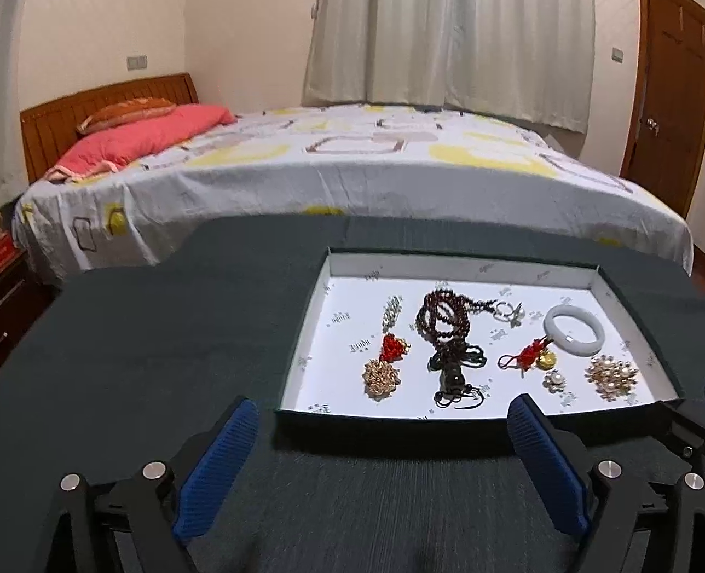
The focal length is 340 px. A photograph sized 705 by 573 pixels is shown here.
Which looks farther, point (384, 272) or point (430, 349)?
point (384, 272)

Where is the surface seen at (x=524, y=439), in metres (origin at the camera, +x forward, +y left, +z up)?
(0.087, -0.053, -0.047)

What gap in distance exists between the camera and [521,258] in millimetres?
343

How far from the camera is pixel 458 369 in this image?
0.241 meters

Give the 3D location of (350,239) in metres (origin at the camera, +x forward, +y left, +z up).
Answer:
(0.497, 0.003, 0.069)

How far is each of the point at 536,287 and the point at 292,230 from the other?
36.9cm

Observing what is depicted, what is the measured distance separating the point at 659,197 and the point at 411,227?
7.890ft

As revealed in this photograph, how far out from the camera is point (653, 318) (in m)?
0.291

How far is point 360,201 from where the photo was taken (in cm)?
59.2

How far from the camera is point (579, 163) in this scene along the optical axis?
0.752 metres

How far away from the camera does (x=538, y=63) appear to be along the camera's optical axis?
135.0 cm

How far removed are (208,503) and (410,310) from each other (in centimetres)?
27.2

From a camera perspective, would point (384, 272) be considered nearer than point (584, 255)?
Yes

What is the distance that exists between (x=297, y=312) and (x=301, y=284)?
0.161 feet

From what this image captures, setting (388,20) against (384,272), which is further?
(388,20)

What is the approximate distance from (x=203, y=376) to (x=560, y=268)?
0.388 metres

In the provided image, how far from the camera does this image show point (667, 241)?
48.9cm

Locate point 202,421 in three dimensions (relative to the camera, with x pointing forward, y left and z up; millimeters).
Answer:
(224, 117, -99)

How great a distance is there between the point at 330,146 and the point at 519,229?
1.458 feet

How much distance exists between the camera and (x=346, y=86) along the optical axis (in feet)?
5.485

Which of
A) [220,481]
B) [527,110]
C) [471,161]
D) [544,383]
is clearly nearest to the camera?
[220,481]

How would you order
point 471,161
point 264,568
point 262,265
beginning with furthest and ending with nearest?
1. point 471,161
2. point 262,265
3. point 264,568

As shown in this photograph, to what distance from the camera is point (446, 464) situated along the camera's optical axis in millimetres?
191
